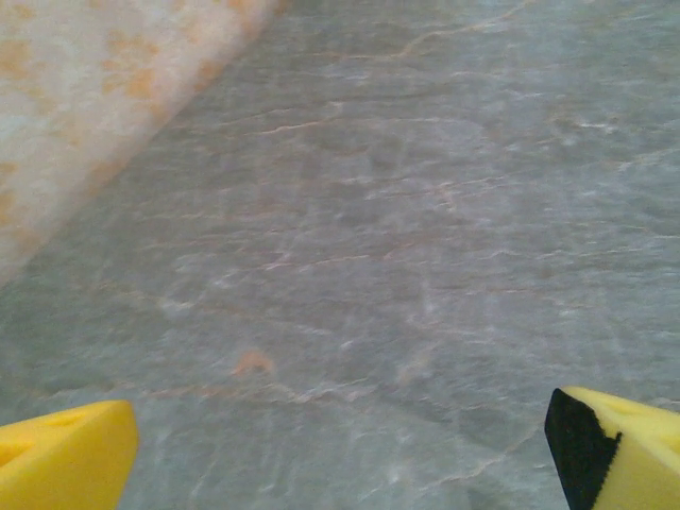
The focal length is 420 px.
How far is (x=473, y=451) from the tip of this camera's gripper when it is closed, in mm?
96

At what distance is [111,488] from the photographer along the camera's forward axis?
85mm

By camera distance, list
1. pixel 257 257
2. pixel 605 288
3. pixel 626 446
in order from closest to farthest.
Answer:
pixel 626 446 < pixel 605 288 < pixel 257 257

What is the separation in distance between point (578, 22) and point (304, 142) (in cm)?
23.8

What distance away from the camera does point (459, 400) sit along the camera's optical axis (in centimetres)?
17.4

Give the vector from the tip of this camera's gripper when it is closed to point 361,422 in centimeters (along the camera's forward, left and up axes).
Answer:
(8.1, -1.0, -3.5)

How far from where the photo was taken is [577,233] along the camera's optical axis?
0.21 metres

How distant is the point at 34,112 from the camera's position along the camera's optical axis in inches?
10.68

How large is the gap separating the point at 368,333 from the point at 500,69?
0.745ft

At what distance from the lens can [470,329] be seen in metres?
0.19

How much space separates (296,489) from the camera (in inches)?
6.44

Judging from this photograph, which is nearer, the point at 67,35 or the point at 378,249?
the point at 378,249

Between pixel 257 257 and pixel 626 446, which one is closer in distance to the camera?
pixel 626 446

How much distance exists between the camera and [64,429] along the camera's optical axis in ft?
0.25

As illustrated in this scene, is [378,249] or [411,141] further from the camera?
[411,141]

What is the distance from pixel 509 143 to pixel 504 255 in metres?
0.09

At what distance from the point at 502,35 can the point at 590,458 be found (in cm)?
33.7

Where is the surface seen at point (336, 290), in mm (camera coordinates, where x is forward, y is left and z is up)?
(214, -1, -18)

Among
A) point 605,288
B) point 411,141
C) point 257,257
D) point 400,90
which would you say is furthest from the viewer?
point 400,90

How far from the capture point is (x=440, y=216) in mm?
232

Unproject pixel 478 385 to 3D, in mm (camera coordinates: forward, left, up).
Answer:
(176, -61, -55)

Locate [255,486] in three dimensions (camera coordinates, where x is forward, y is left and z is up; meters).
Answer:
(0.166, 0.032, -0.092)

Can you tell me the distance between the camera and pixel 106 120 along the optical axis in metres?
0.32

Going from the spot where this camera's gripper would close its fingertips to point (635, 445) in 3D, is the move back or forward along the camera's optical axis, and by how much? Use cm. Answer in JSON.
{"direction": "back", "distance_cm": 2.7}

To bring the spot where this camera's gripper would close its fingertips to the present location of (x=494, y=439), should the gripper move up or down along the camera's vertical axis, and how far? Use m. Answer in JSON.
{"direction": "down", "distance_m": 0.037}

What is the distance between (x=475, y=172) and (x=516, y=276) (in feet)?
0.24

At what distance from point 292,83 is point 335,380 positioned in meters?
0.24
